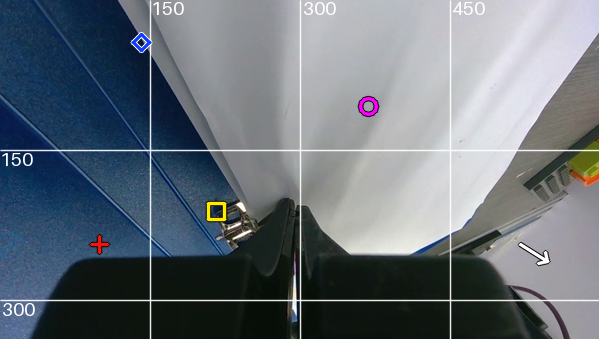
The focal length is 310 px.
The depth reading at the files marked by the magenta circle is 13.8 cm.
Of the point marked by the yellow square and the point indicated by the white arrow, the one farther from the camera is the point indicated by the white arrow.
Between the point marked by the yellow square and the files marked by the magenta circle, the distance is 8.2 cm.
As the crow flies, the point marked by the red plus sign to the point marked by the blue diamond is 7.8 cm.
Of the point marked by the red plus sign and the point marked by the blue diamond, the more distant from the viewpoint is the point marked by the red plus sign.
